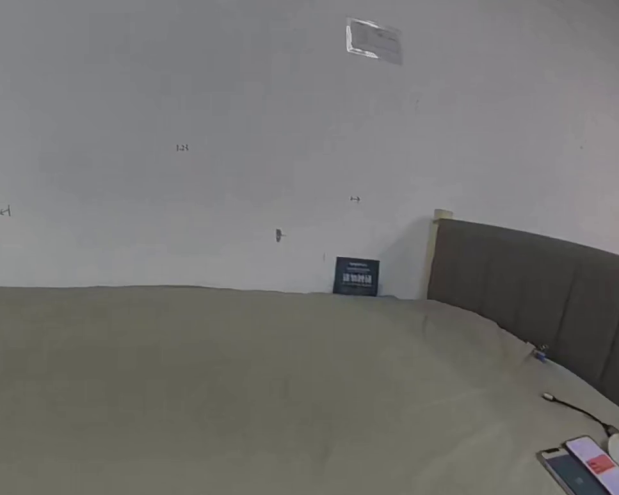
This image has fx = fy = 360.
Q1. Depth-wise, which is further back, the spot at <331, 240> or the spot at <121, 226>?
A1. The spot at <331, 240>.

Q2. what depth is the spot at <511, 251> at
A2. 0.969 meters.

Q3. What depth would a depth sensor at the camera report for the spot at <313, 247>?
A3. 1.307 meters.

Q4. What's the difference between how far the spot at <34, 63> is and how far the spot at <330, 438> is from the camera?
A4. 0.547 meters.

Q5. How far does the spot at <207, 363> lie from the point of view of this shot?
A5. 0.556 meters.

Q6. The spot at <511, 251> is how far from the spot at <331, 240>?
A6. 0.610 meters.

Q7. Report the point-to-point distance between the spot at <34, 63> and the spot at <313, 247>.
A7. 1.208 meters.

